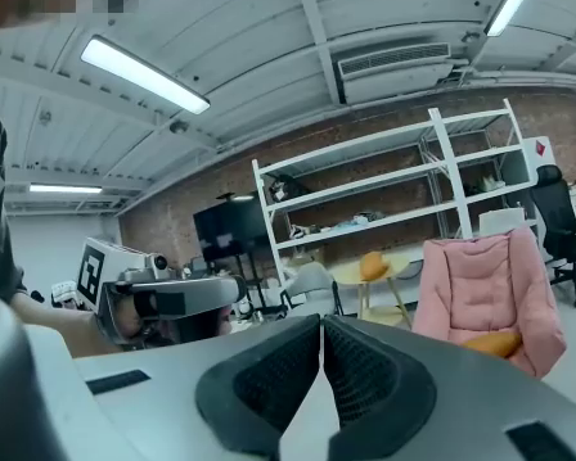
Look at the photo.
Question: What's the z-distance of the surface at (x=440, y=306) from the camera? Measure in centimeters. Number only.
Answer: 77

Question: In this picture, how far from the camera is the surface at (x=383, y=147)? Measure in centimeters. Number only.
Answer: 211

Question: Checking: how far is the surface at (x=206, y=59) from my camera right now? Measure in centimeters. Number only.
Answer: 149

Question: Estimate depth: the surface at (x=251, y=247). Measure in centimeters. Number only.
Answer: 255

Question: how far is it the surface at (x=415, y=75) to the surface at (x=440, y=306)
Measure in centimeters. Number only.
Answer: 249

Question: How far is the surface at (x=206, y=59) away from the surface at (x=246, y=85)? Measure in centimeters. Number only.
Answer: 62

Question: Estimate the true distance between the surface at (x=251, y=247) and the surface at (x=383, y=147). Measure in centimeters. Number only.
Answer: 213

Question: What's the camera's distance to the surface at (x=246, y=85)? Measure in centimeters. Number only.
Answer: 202

